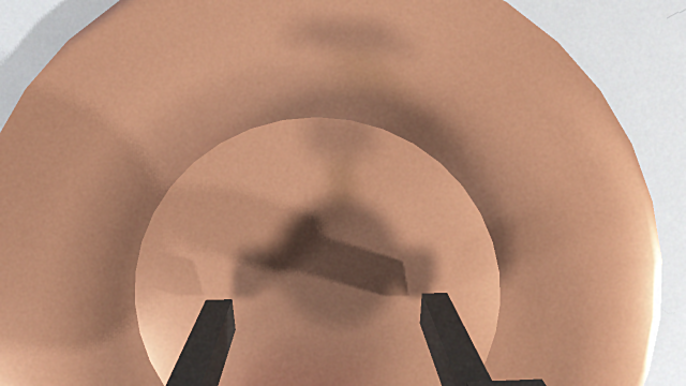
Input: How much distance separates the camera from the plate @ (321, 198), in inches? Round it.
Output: Around 6 in.
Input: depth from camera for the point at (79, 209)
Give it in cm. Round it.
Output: Around 14 cm.
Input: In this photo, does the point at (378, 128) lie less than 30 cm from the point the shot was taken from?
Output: Yes.
